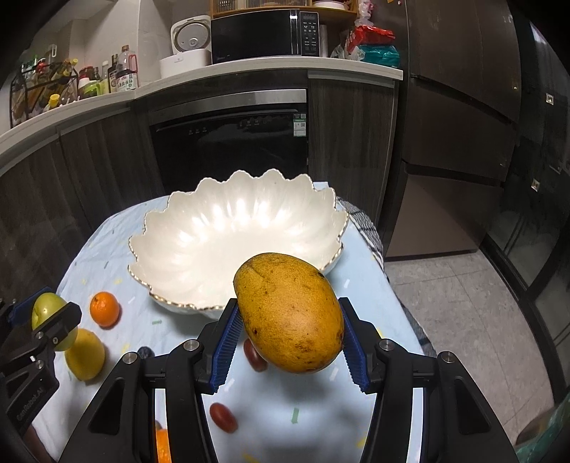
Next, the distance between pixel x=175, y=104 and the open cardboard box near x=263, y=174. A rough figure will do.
No open cardboard box in view, so I can't say.
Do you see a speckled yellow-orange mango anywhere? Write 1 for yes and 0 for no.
1
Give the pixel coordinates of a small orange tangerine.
x=104, y=309
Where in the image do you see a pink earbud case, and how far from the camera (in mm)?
I don't see a pink earbud case.
